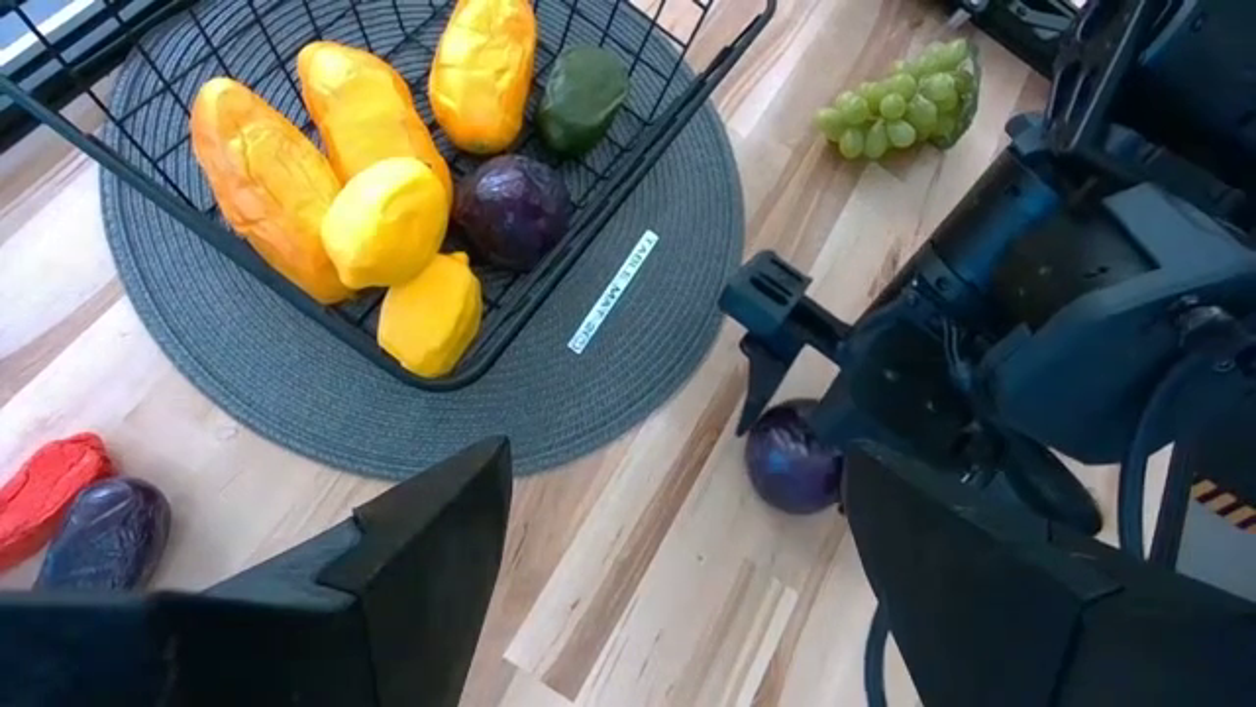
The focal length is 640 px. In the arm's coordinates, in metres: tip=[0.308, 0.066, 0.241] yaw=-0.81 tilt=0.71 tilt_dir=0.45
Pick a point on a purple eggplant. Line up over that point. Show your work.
Purple eggplant: at (106, 548)
Where the gripper would land: (534, 539)
Error right in the picture ≈ -0.186 m
Error up in the picture ≈ -0.007 m
Picture right, in the arm's axes = (cos(yaw), sin(yaw)) = (cos(-0.81), sin(-0.81)) = (0.689, -0.724)
Picture up, in the arm's axes = (-sin(yaw), cos(yaw)) = (0.724, 0.689)
Move = error right · picture right + error up · picture up = -0.186 · (0.689, -0.724) + (-0.007) · (0.724, 0.689) = (-0.133, 0.130) m
Goal = tip + move = (0.308, 0.066) + (-0.133, 0.130) = (0.175, 0.196) m
Distance to move = √((-0.133)² + 0.130²) = 0.186 m
Lined up before moving (within 0.02 m)? 0.186 ≥ 0.02, so no
